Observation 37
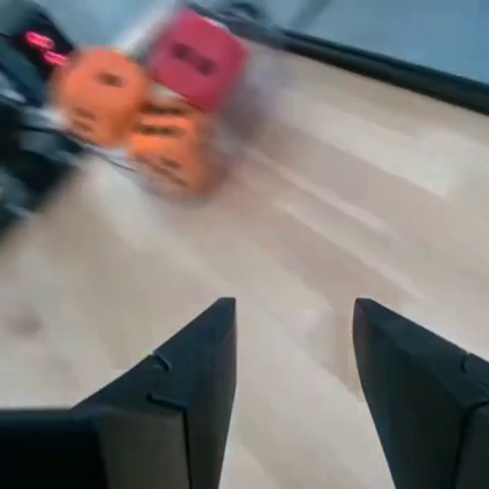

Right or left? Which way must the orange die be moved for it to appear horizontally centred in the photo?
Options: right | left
right
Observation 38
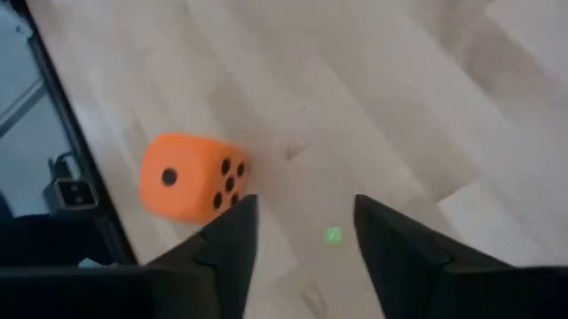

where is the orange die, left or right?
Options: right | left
left
